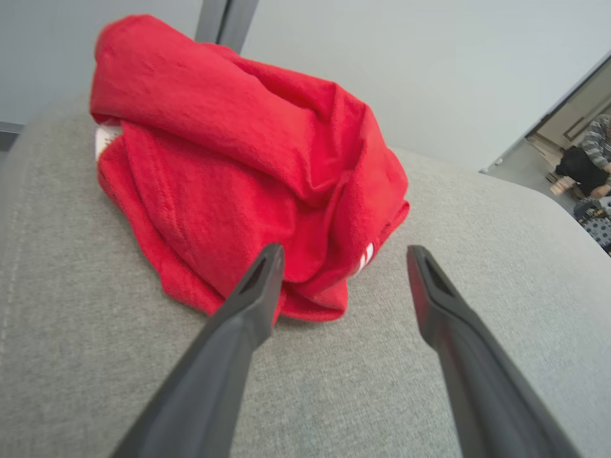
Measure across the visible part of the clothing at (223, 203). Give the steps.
Physical span ≈ 15.7 cm
Opposite edges: (187, 304), (274, 66)
Span in pixels = √((274 − 187)² + (304 − 66)²) = 253 px
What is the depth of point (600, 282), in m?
0.505
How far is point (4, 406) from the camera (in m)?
0.128
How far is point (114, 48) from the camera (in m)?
0.177
